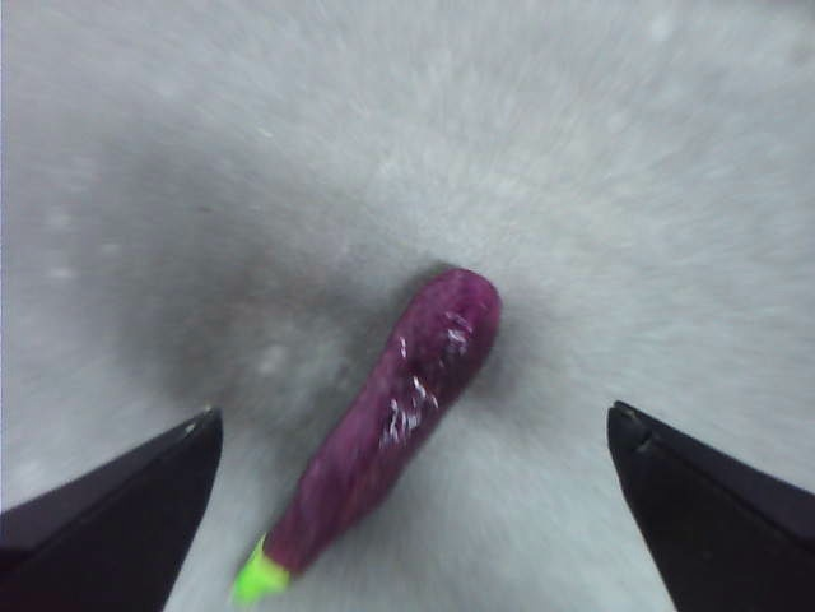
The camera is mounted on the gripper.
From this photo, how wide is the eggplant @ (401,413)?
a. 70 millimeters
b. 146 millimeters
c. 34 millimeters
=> c
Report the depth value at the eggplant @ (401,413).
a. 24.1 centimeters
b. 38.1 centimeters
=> a
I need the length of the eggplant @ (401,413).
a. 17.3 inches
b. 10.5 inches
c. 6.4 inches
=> c
